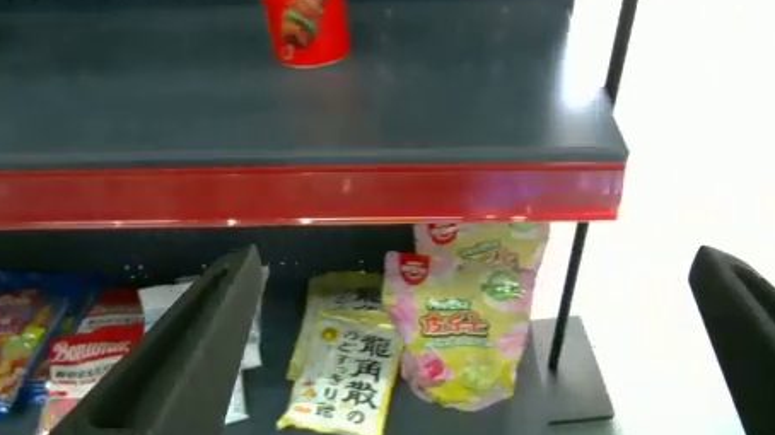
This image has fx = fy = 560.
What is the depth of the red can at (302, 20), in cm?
46.7
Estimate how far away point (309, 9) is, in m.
0.446
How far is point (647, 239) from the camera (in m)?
1.674
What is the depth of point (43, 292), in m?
0.836
